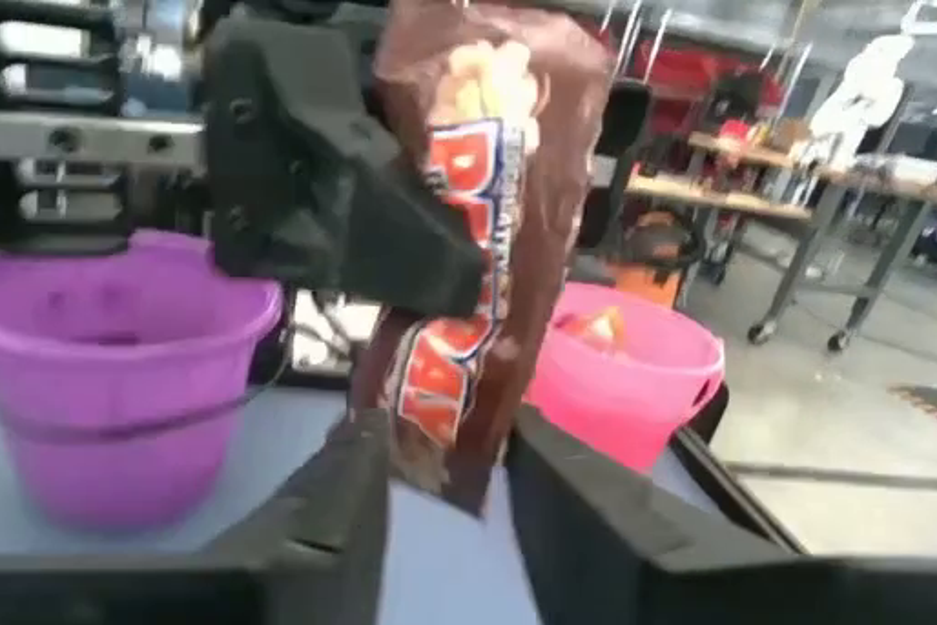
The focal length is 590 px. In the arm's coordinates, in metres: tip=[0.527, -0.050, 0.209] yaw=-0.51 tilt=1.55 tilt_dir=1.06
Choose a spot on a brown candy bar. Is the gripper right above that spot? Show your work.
Brown candy bar: pixel (493, 70)
Going straight down, the gripper lands at: (450, 430)
Gap right in the picture ~ -0.003 m
Gap up in the picture ~ 0.013 m
Picture right, in the arm's axes = (cos(yaw), sin(yaw)) = (cos(-0.51), sin(-0.51)) = (0.873, -0.488)
Picture up, in the arm's axes = (-sin(yaw), cos(yaw)) = (0.488, 0.873)
Move = gap right * picture right + gap up * picture up = -0.003 * (0.873, -0.488) + 0.013 * (0.488, 0.873) = (0.004, 0.013) m
Goal = tip + move = (0.527, -0.050) + (0.004, 0.013) = (0.531, -0.037) m
Distance to move = sqrt(0.004**2 + 0.013**2) = 0.014 m
Lined up (within 0.02 m)? 0.014 < 0.02, so yes
